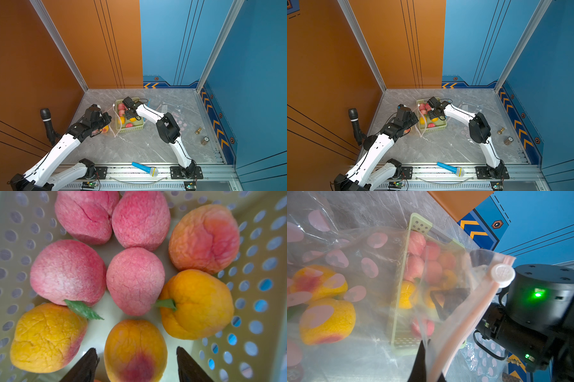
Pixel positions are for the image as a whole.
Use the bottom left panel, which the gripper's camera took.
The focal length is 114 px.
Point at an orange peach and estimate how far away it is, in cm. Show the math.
Position in the image: (133, 336)
Edge pixels: (104, 355), (167, 355)
Apparent size = 167 - 104 = 63 px
Physical size ≈ 5.9 cm
Depth = focal length · physical size / apparent size = 114 · 5.9 / 63 = 10.7 cm
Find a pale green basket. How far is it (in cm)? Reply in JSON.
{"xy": [258, 278], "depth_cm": 8.6}
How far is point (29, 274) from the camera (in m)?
0.112
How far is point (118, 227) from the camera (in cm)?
11.0
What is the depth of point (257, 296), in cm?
8.4
